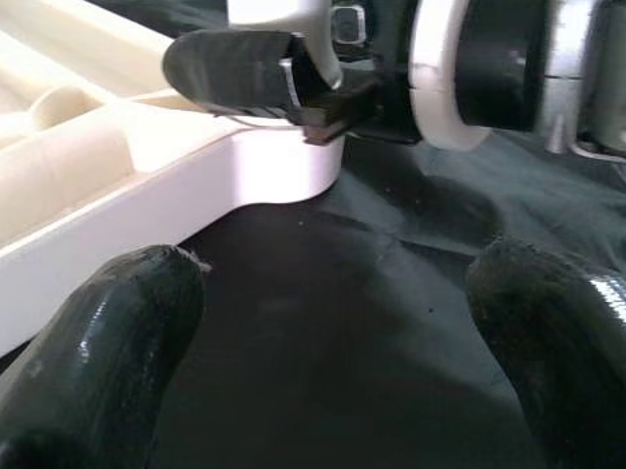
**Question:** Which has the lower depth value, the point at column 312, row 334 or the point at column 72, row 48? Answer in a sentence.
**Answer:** Comparing the point at column 312, row 334 with the point at column 72, row 48, the nearer to the camera is the point at column 312, row 334.

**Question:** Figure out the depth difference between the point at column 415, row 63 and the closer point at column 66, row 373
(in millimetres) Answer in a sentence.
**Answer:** The point at column 415, row 63 is more remote from the camera than the point at column 66, row 373 by 86 mm.

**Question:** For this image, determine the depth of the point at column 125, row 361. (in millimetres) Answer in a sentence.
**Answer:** Along the camera's viewing axis, the point at column 125, row 361 is 66 mm out.

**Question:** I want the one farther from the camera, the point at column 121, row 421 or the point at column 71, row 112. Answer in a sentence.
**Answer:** Comparing the point at column 71, row 112 and the point at column 121, row 421, the more distant object is the point at column 71, row 112.

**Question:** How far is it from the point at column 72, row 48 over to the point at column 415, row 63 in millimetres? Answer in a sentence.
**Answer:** The Euclidean distance from the point at column 72, row 48 to the point at column 415, row 63 measures 228 mm.

